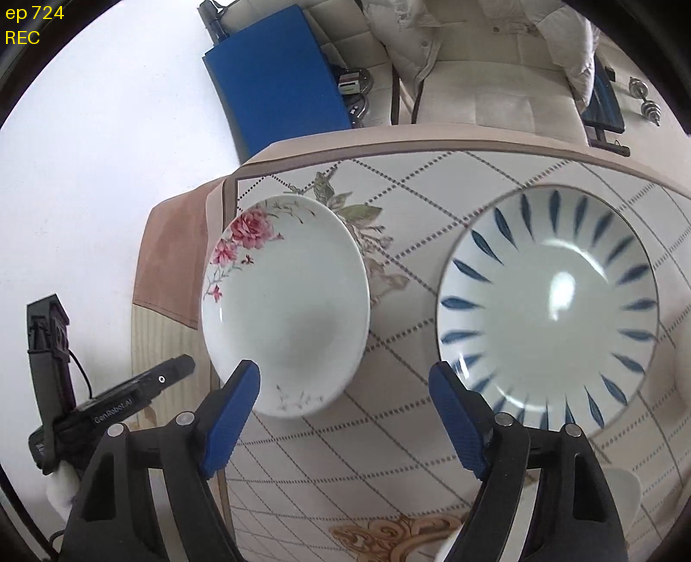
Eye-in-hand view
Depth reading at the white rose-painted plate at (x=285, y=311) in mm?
256 millimetres.
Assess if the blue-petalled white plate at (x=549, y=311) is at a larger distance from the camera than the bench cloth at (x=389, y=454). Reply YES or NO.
NO.
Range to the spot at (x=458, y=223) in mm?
186 millimetres.
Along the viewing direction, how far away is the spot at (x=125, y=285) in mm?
453 millimetres.
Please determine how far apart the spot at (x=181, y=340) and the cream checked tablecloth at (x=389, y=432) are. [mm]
334 millimetres.
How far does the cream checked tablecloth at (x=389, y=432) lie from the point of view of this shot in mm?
200 millimetres.
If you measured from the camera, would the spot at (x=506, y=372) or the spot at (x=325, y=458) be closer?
The spot at (x=506, y=372).
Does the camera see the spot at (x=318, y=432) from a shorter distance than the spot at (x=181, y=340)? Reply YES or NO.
YES.
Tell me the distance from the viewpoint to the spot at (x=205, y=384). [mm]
322 millimetres.
